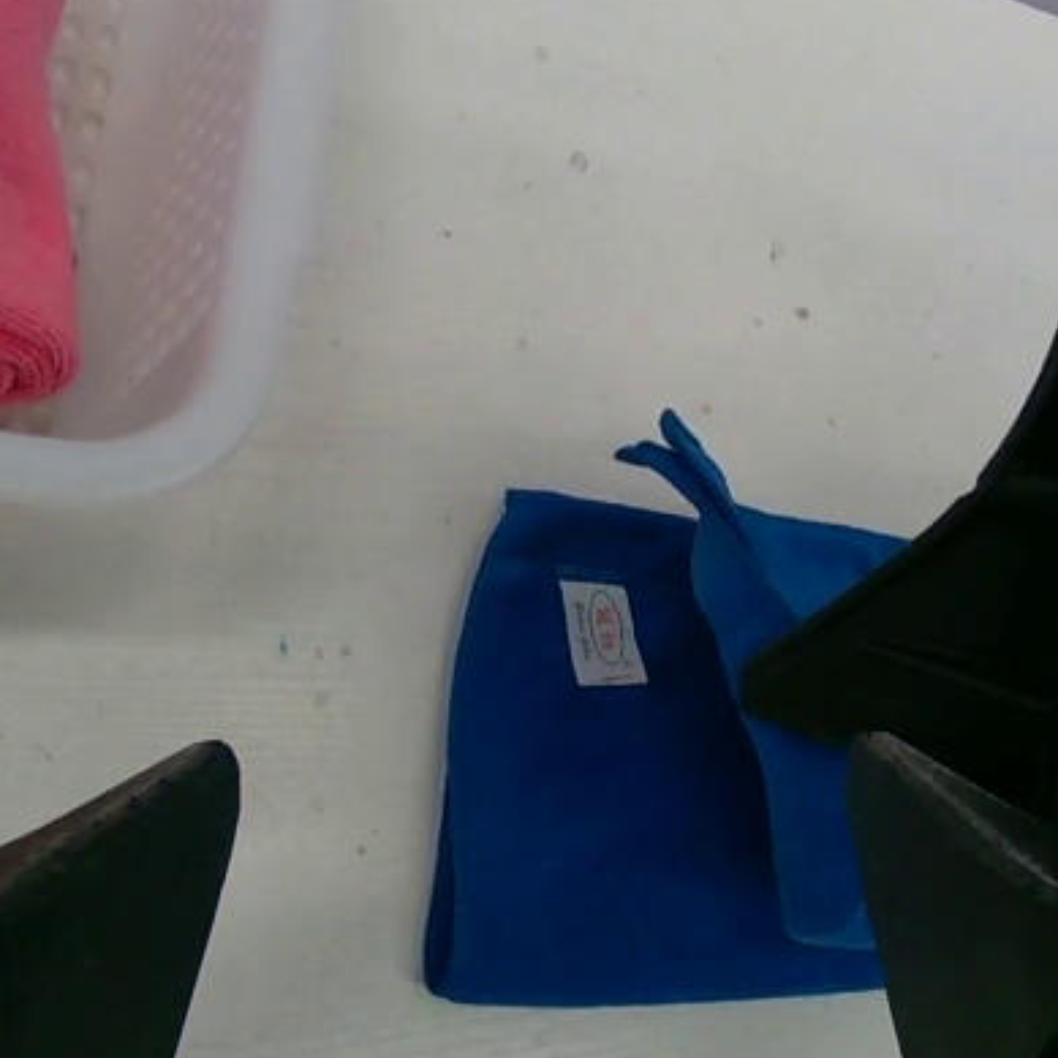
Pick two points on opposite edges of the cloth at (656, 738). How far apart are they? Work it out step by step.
Actual size: about 16.1 cm
Edges: (651, 1001), (661, 515)
Size in the image = sqrt((661 - 651)^2 + (1001 - 515)^2) = 486 px
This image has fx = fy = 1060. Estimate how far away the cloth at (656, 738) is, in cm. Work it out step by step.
Distance from the camera = focal length * actual size / size in the image = 1060 * 16.1 / 486 = 35.1 cm
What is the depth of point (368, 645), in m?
0.32
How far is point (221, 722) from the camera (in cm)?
29.9
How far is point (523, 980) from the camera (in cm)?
31.2
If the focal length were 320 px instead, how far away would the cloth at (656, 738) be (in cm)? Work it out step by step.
Distance from the camera = focal length * actual size / size in the image = 320 * 16.1 / 486 = 10.6 cm
